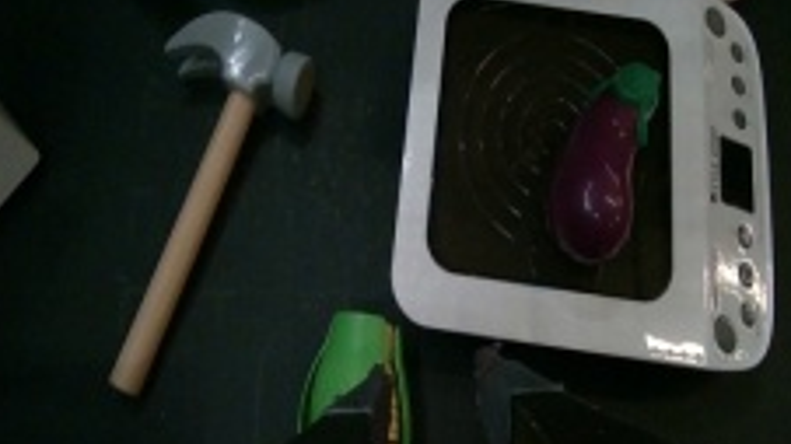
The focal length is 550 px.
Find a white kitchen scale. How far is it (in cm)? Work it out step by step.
Location: (509, 54)
Edge pixels: (407, 139), (769, 182)
Apparent span = sqrt((769 - 407)^2 + (182 - 139)^2) = 365 px
Actual span: about 17.9 cm
Distance = focal length * actual span / apparent span = 550 * 17.9 / 365 = 27.0 cm
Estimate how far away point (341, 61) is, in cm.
31.1
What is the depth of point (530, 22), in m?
0.282
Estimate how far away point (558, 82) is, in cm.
27.4
